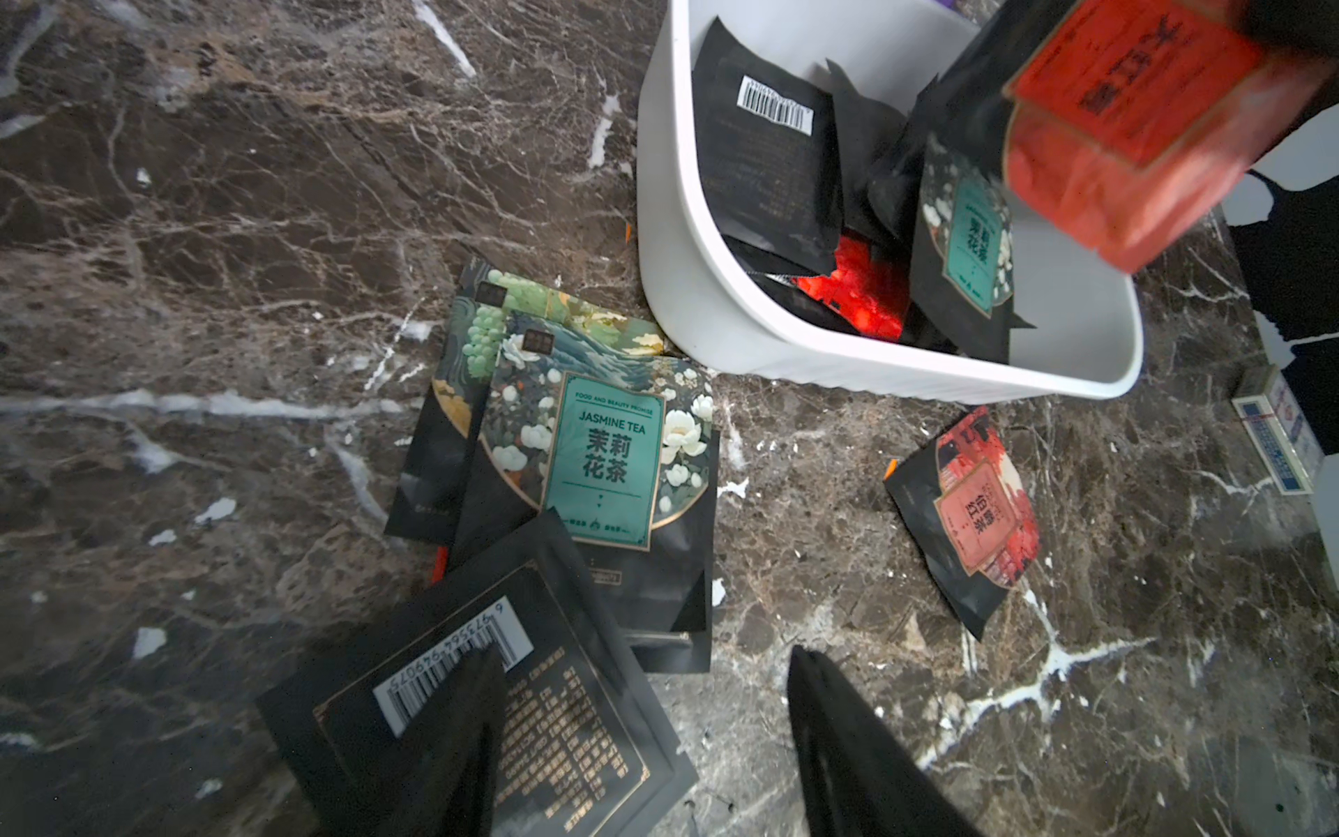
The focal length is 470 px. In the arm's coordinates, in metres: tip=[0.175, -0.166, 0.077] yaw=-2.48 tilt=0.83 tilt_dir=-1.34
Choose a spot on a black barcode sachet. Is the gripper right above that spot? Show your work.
Black barcode sachet: at (572, 731)
Where the gripper would land: (591, 633)
Offset right in the picture ≈ -0.004 m
Offset up in the picture ≈ -0.023 m
Picture right, in the arm's axes = (cos(yaw), sin(yaw)) = (cos(-2.48), sin(-2.48)) = (-0.789, -0.614)
Picture up, in the arm's axes = (-sin(yaw), cos(yaw)) = (0.614, -0.789)
Move = offset right × picture right + offset up × picture up = -0.004 × (-0.789, -0.614) + (-0.023) × (0.614, -0.789) = (-0.011, 0.021) m
Target = tip + move = (0.175, -0.166) + (-0.011, 0.021) = (0.164, -0.145) m
Distance to move = √((-0.011)² + 0.021²) = 0.024 m
Lined up (within 0.02 m)? 0.024 ≥ 0.02, so no
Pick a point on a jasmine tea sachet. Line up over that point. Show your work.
Jasmine tea sachet: at (605, 463)
Where the gripper would land: (591, 633)
Offset right in the picture ≈ 0.004 m
Offset up in the picture ≈ 0.048 m
Picture right, in the arm's axes = (cos(yaw), sin(yaw)) = (cos(-2.48), sin(-2.48)) = (-0.789, -0.614)
Picture up, in the arm's axes = (-sin(yaw), cos(yaw)) = (0.614, -0.789)
Move = offset right × picture right + offset up × picture up = 0.004 × (-0.789, -0.614) + 0.048 × (0.614, -0.789) = (0.026, -0.040) m
Target = tip + move = (0.175, -0.166) + (0.026, -0.040) = (0.201, -0.206) m
Distance to move = √(0.026² + (-0.040)²) = 0.048 m
Lined up before the move (within 0.02 m)? 0.048 ≥ 0.02, so no
